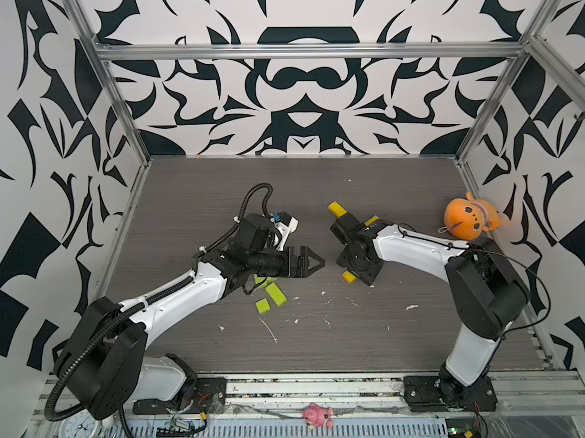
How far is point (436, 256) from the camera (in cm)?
54.4
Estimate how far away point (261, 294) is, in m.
0.91
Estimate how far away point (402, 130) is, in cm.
119.1
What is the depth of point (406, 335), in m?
0.84
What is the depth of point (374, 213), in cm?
105.8
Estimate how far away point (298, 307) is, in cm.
88.9
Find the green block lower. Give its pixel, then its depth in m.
(273, 290), 0.902 m
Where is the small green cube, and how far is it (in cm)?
(262, 305), 88.0 cm
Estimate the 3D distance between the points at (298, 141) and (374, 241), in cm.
64.3
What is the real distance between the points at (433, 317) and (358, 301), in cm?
19.4
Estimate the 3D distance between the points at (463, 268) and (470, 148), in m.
0.87
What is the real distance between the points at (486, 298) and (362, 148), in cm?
84.7
